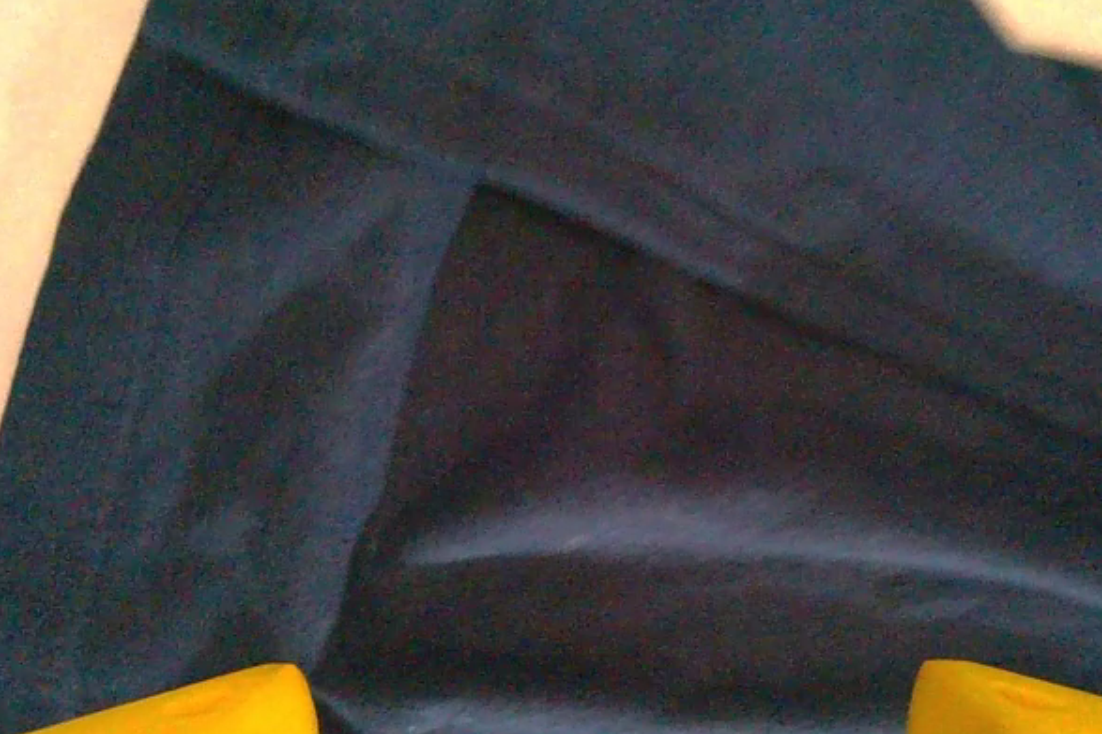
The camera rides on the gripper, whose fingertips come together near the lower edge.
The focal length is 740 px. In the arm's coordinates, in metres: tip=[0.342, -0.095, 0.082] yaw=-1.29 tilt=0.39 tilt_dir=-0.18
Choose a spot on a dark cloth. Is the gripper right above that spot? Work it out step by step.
Dark cloth: at (594, 370)
Where the gripper would land: (554, 561)
Error right in the image ≈ 0.009 m
Error up in the image ≈ 0.040 m
Image right, in the arm's axes = (cos(yaw), sin(yaw)) = (cos(-1.29), sin(-1.29)) = (0.277, -0.961)
Image up, in the arm's axes = (-sin(yaw), cos(yaw)) = (0.961, 0.277)
Move = error right × image right + error up × image up = 0.009 × (0.277, -0.961) + 0.040 × (0.961, 0.277) = (0.041, 0.002) m
Target = tip + move = (0.342, -0.095) + (0.041, 0.002) = (0.383, -0.093) m
Distance to move = √(0.041² + 0.002²) = 0.041 m
Lined up (within 0.02 m)? 0.041 ≥ 0.02, so no
